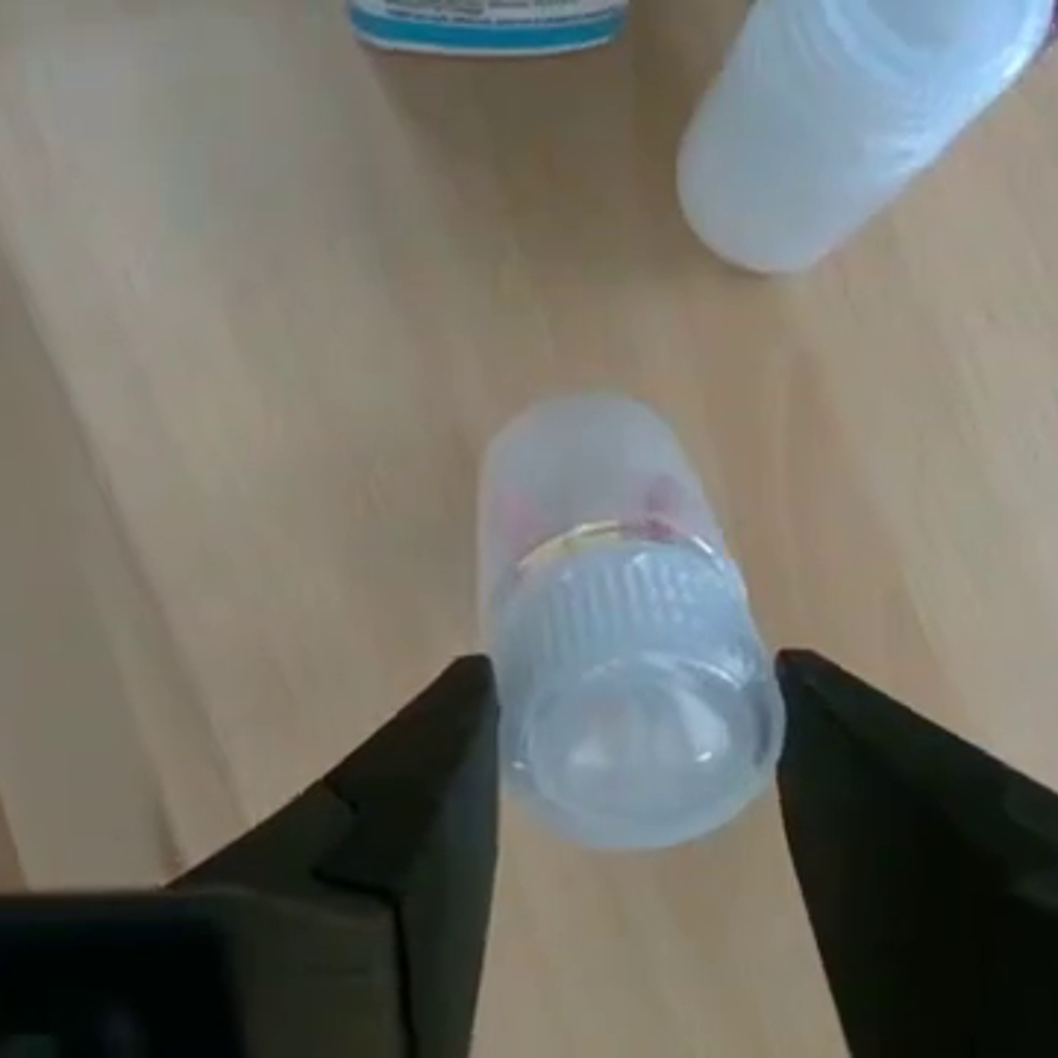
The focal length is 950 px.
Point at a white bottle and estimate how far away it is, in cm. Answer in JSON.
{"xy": [636, 674], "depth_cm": 9.4}
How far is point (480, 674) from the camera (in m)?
0.098
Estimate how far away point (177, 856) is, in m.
0.282
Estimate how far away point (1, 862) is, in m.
0.275
